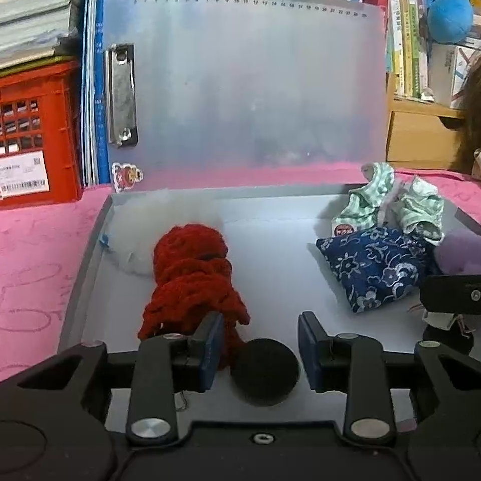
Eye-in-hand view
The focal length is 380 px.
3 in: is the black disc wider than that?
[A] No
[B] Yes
[A]
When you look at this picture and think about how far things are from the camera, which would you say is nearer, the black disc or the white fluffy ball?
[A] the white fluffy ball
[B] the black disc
[B]
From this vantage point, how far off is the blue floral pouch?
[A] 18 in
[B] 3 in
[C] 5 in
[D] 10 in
[D]
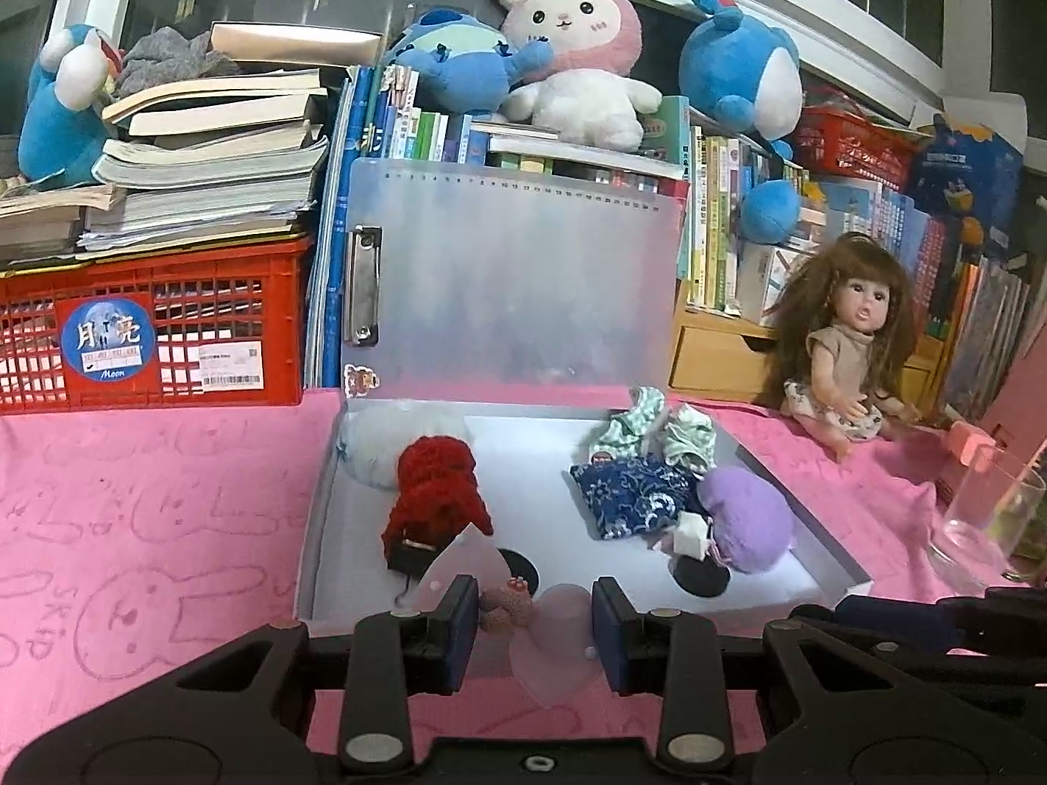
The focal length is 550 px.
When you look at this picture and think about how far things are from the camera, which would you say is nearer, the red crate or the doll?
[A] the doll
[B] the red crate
[B]
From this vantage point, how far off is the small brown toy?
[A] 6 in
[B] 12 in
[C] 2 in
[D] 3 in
[A]
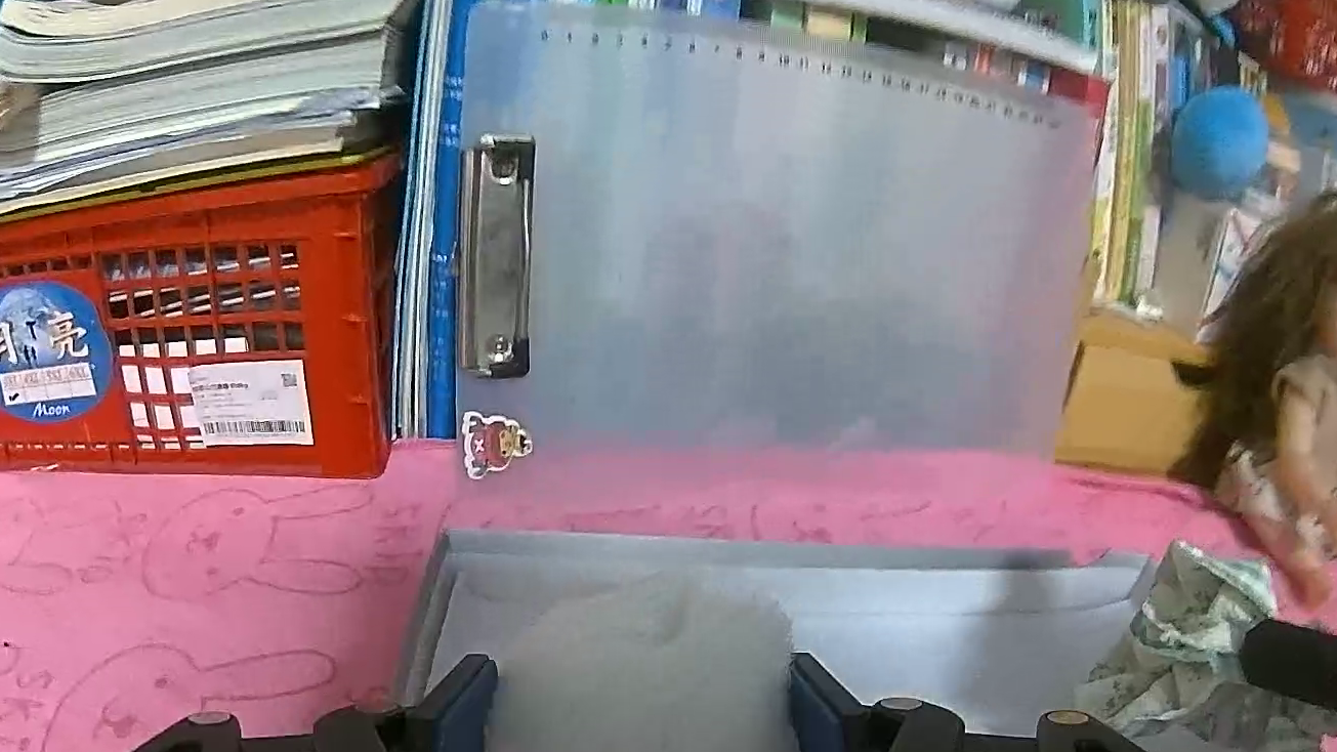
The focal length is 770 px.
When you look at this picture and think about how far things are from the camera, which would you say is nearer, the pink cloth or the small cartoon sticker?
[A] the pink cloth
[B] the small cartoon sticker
[A]
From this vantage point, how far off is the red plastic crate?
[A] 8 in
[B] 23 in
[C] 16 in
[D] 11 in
[D]
